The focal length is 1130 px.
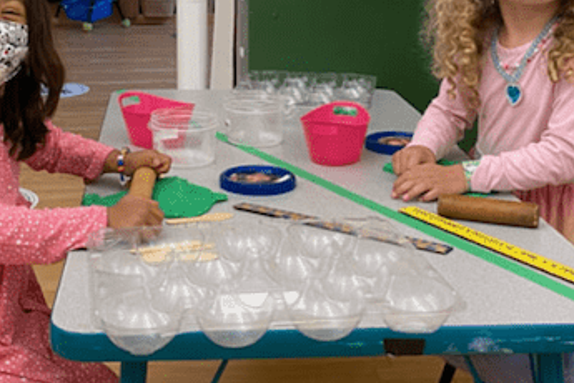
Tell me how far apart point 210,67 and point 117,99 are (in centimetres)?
184

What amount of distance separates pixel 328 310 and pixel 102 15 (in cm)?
880

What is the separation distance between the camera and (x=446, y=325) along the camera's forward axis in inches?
48.0

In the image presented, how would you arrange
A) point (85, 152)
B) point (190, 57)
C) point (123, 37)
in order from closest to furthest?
point (85, 152)
point (190, 57)
point (123, 37)

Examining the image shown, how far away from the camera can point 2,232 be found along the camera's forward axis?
1.52 metres

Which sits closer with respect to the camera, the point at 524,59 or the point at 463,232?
the point at 463,232

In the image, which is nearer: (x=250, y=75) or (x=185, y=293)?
(x=185, y=293)

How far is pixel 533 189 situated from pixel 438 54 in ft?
1.01

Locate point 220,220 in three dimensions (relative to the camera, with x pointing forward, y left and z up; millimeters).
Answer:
(1561, 92, -40)

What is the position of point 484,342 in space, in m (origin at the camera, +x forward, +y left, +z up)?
(1.22, -0.21, -0.16)

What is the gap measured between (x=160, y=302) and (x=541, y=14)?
39.3 inches

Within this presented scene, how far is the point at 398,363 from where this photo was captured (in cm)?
276

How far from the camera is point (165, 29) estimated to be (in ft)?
31.6

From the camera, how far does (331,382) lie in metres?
2.65

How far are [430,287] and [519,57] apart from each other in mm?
774

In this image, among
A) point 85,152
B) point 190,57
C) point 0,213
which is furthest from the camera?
point 190,57

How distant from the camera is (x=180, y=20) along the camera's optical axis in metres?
3.51

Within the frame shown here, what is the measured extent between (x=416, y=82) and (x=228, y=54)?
2.49 feet

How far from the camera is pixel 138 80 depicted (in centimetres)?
685

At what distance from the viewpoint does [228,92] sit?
2.48m

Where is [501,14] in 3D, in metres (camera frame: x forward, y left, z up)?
(2.03, -0.38, 0.31)

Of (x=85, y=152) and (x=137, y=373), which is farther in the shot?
(x=85, y=152)

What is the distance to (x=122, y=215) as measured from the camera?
1.50m
